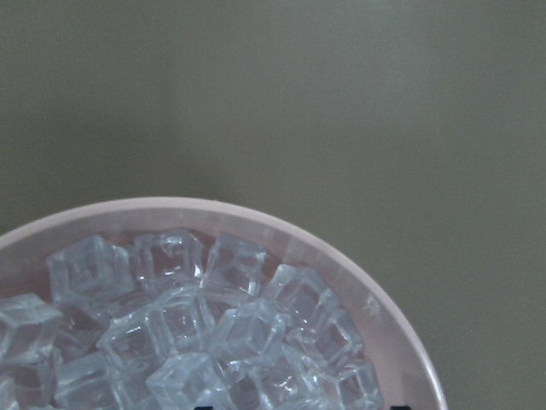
[INFO] range to the spot at (269, 43) (inches): 10
[INFO] 3D distance between the spot at (269, 43) and the spot at (397, 182) (inches): 5
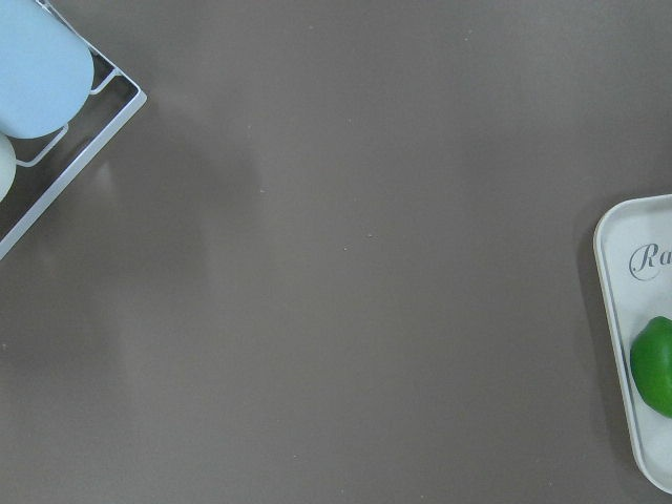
[INFO] range to the spot at (625, 164) (inches): 15
[INFO] 3D distance between the spot at (226, 244) and the spot at (625, 164) (inches): 13
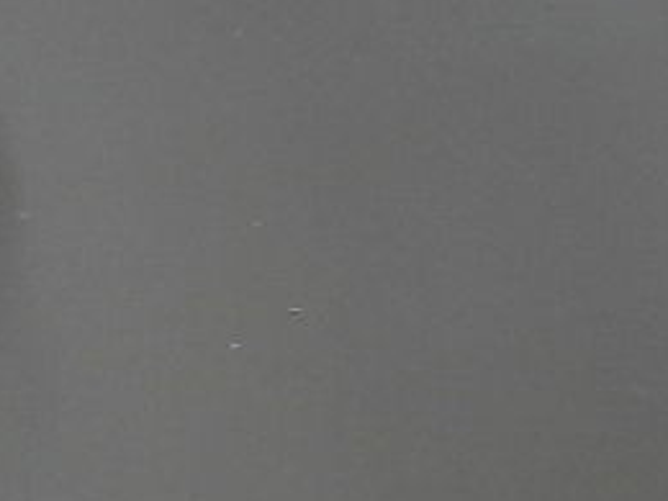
[INFO] range to the spot at (312, 489) (inches): 15
[INFO] 3D distance between the spot at (235, 155) and the spot at (294, 309) (inches): 2
